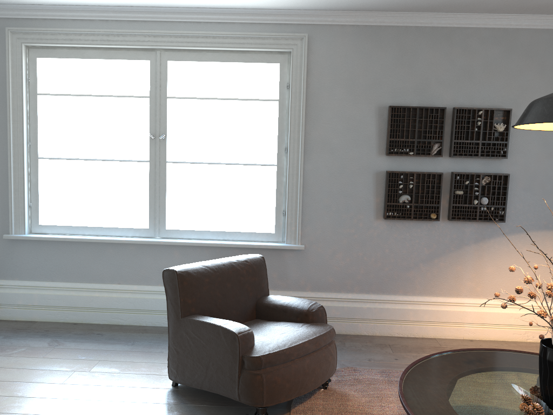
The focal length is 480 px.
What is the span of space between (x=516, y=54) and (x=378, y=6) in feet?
4.09

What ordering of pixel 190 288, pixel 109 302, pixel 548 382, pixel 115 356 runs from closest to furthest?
pixel 548 382 → pixel 190 288 → pixel 115 356 → pixel 109 302

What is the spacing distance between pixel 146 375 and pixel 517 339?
3.10 m

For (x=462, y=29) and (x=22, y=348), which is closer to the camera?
(x=22, y=348)

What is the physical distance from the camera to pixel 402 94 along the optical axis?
4.05 metres

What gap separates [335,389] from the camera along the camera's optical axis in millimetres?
3112

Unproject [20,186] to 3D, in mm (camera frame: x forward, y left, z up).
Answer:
(4222, 2254, 156)

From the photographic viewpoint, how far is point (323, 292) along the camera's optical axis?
13.8ft

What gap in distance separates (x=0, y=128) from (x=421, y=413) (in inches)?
160

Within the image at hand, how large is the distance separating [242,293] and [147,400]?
898 millimetres

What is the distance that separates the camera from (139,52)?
4.13 meters

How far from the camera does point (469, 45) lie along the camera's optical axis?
3.99 meters

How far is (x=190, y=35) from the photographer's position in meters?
4.04

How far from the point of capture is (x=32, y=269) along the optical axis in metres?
4.30

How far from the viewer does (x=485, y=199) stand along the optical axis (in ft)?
13.2

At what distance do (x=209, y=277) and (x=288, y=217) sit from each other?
1203 mm

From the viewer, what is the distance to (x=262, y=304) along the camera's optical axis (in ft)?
11.1

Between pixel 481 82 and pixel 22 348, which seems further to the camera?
pixel 481 82

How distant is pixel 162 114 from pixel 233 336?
2.27 m

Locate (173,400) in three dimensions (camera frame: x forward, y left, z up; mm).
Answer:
(2967, 637, -1212)

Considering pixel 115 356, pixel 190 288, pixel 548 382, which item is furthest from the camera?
pixel 115 356

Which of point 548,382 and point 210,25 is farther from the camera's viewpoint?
point 210,25

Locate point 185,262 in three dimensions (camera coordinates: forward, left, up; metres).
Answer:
(4.25, 0.81, -0.51)
